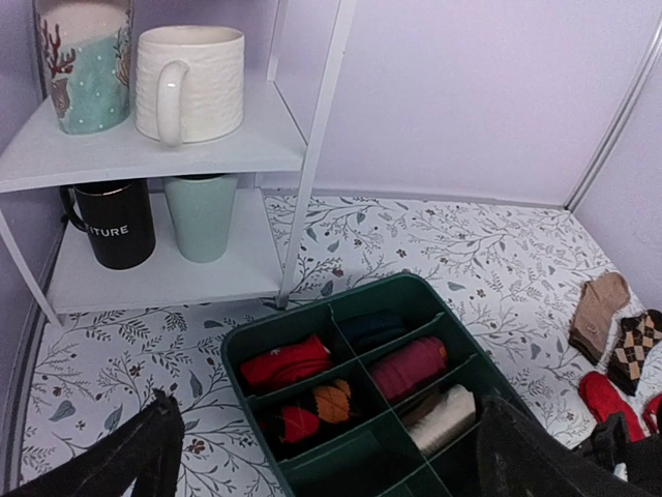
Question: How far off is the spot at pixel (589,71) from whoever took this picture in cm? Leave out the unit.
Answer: 55.8

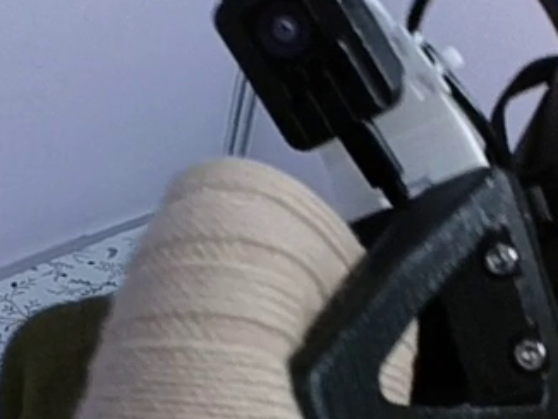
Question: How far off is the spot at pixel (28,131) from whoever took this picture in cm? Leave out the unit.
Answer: 61.9

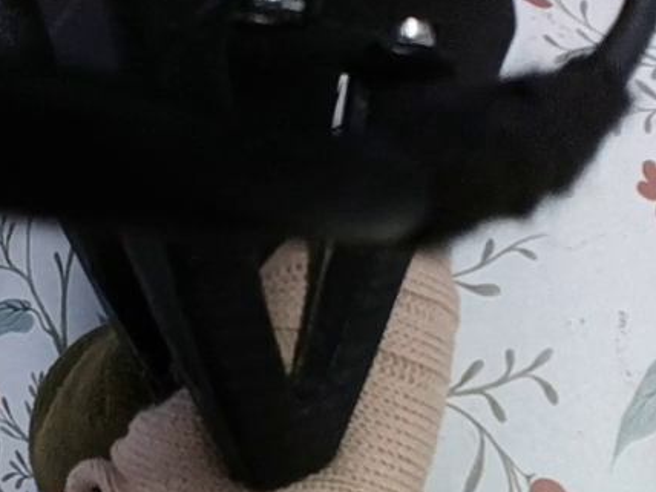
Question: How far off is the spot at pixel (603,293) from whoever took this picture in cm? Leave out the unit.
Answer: 11.6

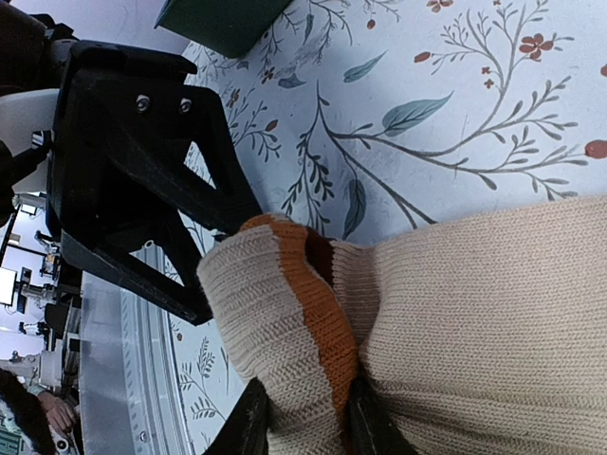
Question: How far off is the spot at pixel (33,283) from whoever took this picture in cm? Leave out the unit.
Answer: 269.5

